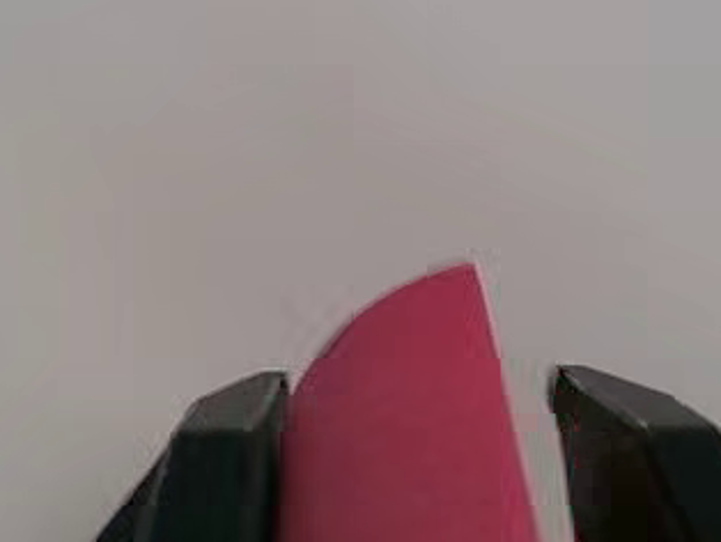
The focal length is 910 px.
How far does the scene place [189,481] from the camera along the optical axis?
0.218 ft

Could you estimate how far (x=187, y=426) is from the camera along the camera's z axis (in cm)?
7.3

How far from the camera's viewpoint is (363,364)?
0.091m

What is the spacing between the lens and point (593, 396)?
8.1 centimetres

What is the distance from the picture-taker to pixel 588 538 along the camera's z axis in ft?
0.255

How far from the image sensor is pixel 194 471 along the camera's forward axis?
0.220 feet

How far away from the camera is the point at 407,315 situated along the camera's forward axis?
10.1 centimetres

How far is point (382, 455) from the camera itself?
3.02 inches
